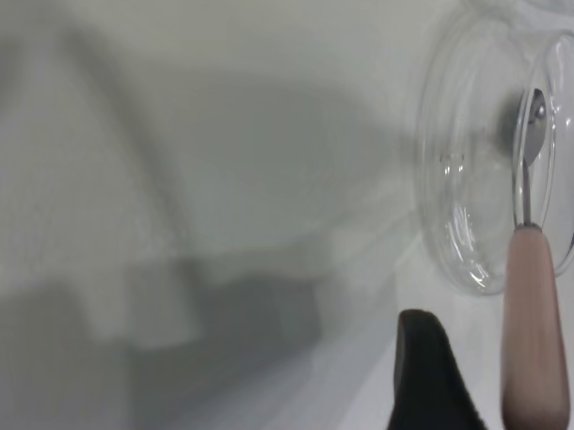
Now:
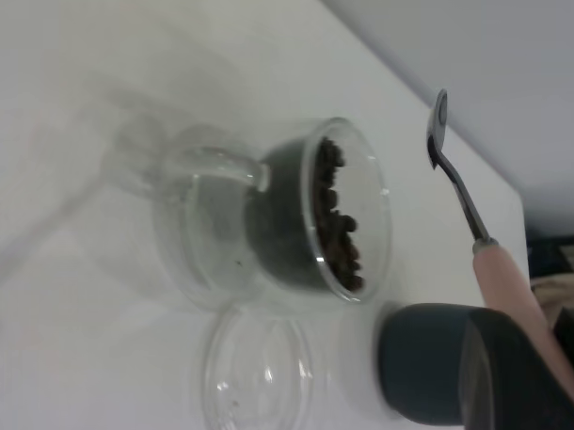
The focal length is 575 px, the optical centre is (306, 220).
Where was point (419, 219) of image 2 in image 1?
out of view
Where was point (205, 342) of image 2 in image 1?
[435, 54]
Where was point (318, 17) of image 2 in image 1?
out of view
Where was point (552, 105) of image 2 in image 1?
out of view
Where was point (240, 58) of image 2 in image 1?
out of view
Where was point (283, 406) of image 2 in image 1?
[510, 202]
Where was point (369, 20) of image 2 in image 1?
out of view
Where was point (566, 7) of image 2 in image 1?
out of view
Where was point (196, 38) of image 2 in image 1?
out of view
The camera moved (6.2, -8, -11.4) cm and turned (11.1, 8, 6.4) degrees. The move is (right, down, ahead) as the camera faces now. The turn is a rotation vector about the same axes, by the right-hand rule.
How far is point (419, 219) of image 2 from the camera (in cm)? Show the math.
In image 1: out of view, so can't triangulate
Depth ≈ 56.1 cm
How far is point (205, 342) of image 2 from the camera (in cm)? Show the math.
In image 1: (435, 54)
Lens distortion: small
Corrected for the turn = (435, 54) rotated by (-11.1, -8, -6.4) degrees = (337, 163)
Disparity in y = 163 − 342 = -179 px
Pixels from centre = 163 − 220 = -57 px
Depth = (focal length × move down − pixels from centre × move ahead) ÷ disparity = (575 × (-8) − (-57) × (-11.4)) ÷ (-179) = (-4600 − 649.8) ÷ (-179) = -5249.8 ÷ (-179) = 29.3 cm
